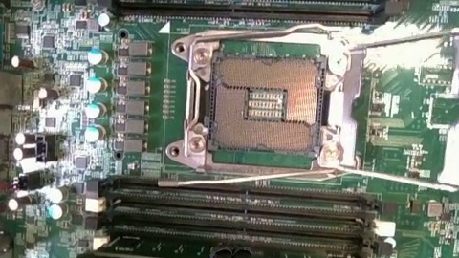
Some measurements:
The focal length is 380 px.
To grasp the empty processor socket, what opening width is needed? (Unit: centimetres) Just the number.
5.6

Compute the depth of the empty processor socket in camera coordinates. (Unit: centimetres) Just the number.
19.8

